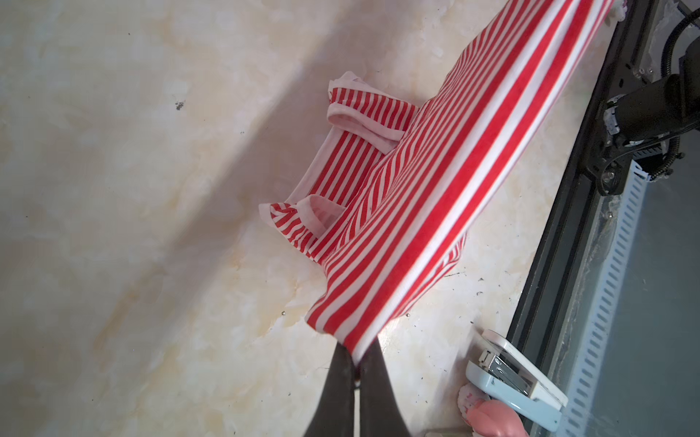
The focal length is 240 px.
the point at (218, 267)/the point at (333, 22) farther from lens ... the point at (333, 22)
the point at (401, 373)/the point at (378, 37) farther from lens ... the point at (378, 37)
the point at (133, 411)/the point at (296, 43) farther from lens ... the point at (296, 43)
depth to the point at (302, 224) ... 8.8 in
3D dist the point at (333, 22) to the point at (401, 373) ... 14.3 in
